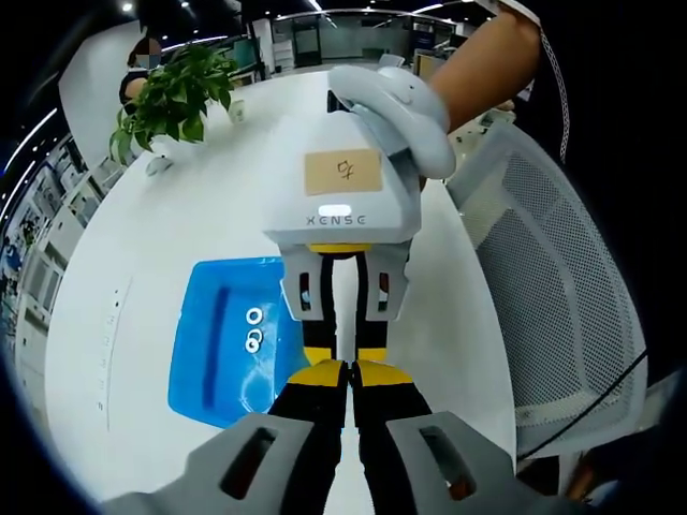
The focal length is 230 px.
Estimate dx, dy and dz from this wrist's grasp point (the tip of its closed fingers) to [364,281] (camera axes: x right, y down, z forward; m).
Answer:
(0.007, -0.043, 0.031)

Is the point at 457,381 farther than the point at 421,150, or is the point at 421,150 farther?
the point at 457,381

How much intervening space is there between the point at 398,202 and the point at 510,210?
0.997 ft

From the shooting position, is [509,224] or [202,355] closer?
[202,355]

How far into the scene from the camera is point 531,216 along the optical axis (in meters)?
0.228

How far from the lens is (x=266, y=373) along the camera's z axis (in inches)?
7.73

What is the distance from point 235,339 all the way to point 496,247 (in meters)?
0.383

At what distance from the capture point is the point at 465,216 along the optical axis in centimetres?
35.4

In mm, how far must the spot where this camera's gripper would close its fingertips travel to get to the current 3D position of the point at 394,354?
110

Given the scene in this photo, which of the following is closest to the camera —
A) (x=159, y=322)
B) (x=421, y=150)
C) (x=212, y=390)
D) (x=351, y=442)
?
(x=421, y=150)

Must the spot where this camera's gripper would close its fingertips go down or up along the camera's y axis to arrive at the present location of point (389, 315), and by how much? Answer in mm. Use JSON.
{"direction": "up", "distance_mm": 20}

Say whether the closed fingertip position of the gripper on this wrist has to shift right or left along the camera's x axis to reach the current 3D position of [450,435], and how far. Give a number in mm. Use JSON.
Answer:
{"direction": "right", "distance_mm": 24}

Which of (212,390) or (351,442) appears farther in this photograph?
(212,390)

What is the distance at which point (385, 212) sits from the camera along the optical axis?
0.070 m

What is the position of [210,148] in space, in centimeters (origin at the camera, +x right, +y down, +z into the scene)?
(-39.3, -31.5, 50.9)

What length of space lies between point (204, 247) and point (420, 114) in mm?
340

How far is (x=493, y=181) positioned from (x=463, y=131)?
2501 mm

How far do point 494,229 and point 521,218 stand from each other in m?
0.062

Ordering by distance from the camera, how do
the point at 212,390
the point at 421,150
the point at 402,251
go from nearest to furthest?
the point at 421,150, the point at 402,251, the point at 212,390

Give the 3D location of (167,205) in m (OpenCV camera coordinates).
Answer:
(-0.395, -0.116, 0.372)

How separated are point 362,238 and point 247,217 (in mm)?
304

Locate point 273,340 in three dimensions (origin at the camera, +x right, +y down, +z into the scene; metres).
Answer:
(-0.078, 0.087, 0.217)

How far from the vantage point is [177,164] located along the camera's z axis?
0.488 m

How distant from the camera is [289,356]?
183 mm

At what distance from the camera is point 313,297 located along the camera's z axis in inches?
5.76

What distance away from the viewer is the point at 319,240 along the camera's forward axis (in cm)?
7.8

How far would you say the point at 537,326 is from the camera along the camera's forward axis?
20.5 centimetres
